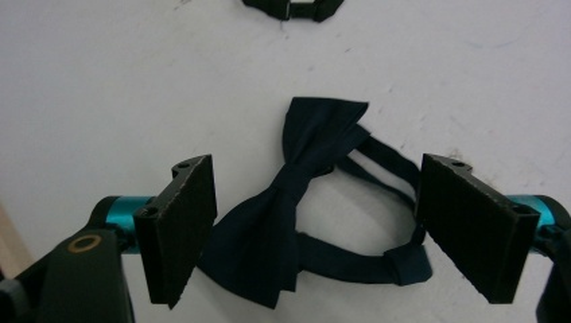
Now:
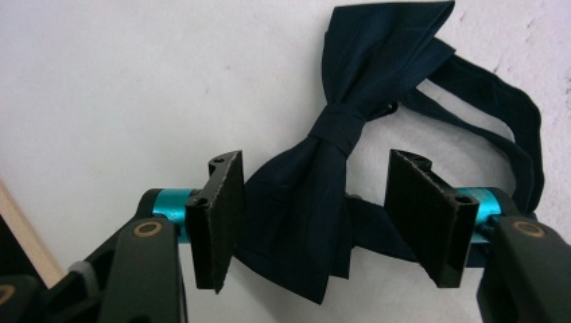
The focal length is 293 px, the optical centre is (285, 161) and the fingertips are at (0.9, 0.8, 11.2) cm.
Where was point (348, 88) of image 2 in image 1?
[299, 154]
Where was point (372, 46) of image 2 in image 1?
[317, 126]
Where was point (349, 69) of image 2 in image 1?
[300, 141]
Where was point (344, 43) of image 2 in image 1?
[298, 122]
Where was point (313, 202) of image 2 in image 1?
[271, 234]
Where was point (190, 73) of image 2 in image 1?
[182, 135]
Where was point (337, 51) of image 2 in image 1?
[293, 127]
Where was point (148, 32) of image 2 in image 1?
[152, 103]
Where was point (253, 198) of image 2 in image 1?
[226, 230]
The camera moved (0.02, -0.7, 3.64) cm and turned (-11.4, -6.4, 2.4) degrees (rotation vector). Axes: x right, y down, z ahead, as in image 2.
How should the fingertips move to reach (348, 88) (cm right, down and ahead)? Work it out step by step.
Same point in image 1: (299, 154)
Lens distortion: small
Without the rotation = (299, 154) rotated by (11.4, 6.4, -2.4) degrees = (331, 93)
Disparity in x = 331 - 348 = -17 px
Pixels from centre = 331 - 285 = 46 px
Depth = (focal length · move right - pixels from centre · move ahead) / disparity = (293 · 0.02 - 46 · 3.64) / (-17) = (5.86 - 167.44) / (-17) = -161.58 / (-17) = 9.5 cm
Right of the camera = (x - centre x) · depth / focal length = (348 - 285) · 9.5 / 293 = 2.0 cm
Down from the camera = (y - centre y) · depth / focal length = (88 - 161) · 9.5 / 293 = -2.4 cm
From the fingertips = (right, down, depth) - fingertips = (2.0, -2.4, 9.5) - (0.9, 0.8, 11.2) = (1.1, -3.2, -1.7) cm
If I closed now, would that point be between the fingertips? no
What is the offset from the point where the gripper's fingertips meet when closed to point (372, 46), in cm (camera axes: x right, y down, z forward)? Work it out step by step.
Same point in image 1: (317, 126)
Lens distortion: small
Without the rotation = (317, 126) rotated by (11.4, 6.4, -2.4) degrees = (350, 61)
Disparity in x = 350 - 372 = -22 px
Pixels from centre = 350 - 285 = 65 px
Depth = (focal length · move right - pixels from centre · move ahead) / disparity = (293 · 0.02 - 65 · 3.64) / (-22) = (5.86 - 236.6) / (-22) = -230.74 / (-22) = 10.5 cm
Right of the camera = (x - centre x) · depth / focal length = (372 - 285) · 10.5 / 293 = 3.1 cm
Down from the camera = (y - centre y) · depth / focal length = (46 - 161) · 10.5 / 293 = -4.1 cm
From the fingertips = (right, down, depth) - fingertips = (3.1, -4.1, 10.5) - (0.9, 0.8, 11.2) = (2.2, -4.9, -0.7) cm
If I closed now, would that point be between the fingertips? no
